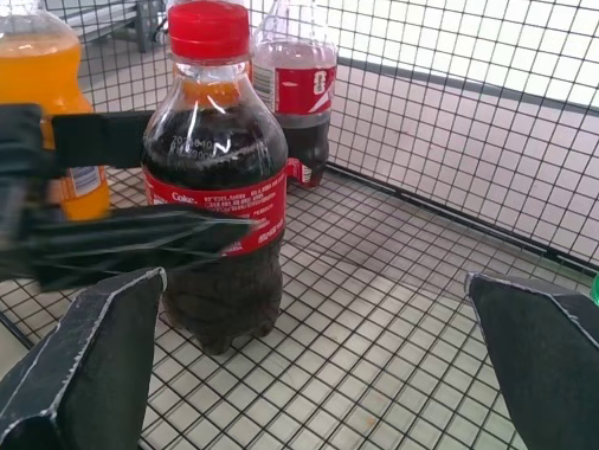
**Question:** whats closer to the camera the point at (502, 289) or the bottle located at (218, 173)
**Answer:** The point at (502, 289)

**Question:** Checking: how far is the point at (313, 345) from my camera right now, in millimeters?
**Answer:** 249 mm

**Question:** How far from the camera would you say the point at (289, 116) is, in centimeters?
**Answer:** 33.1 cm

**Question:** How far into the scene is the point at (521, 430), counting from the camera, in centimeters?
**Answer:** 8.6 cm

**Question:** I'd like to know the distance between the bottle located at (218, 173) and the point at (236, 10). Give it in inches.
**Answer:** 2.4 in

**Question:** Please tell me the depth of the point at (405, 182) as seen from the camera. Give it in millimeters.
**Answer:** 383 mm

